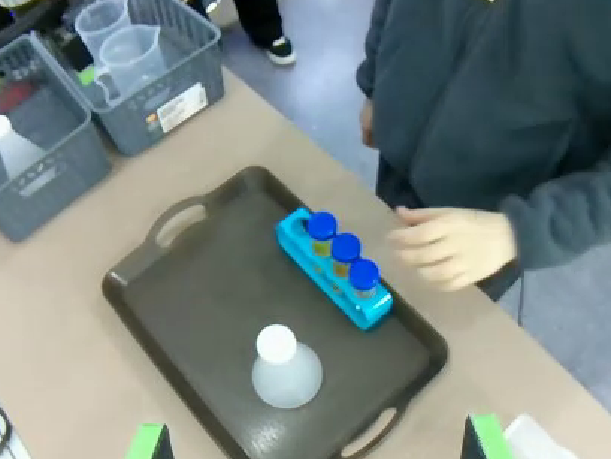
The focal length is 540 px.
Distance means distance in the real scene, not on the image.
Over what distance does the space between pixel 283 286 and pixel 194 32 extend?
1.464ft

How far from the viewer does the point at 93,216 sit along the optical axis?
785 millimetres

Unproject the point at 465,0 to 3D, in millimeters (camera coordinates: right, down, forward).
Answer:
(173, -253, 543)

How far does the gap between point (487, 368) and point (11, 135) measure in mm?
742

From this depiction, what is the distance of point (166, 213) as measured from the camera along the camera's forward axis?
0.73 meters

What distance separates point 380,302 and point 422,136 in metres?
0.23

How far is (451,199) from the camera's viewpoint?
0.73m

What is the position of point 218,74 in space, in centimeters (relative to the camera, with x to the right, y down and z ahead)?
(-13.7, -24.9, 83.6)

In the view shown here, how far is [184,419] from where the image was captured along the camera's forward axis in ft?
2.07

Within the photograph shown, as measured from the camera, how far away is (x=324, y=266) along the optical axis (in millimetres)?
656

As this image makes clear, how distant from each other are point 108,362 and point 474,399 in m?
0.47

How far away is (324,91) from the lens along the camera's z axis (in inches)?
82.96

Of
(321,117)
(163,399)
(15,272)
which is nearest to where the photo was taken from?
(163,399)

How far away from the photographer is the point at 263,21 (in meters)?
2.07

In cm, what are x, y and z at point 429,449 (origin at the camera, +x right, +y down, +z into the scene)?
(14.8, 25.9, 59.6)

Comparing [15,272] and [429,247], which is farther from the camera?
[15,272]

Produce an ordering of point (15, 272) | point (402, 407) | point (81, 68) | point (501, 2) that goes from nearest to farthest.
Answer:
point (501, 2)
point (402, 407)
point (15, 272)
point (81, 68)

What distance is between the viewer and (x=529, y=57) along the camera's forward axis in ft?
1.71

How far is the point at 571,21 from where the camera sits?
46.4 centimetres

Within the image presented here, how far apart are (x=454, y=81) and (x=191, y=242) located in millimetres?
408

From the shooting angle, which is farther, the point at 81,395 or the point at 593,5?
the point at 81,395

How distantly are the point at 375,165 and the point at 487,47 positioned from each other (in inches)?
54.25

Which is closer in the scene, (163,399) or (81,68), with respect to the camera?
(163,399)
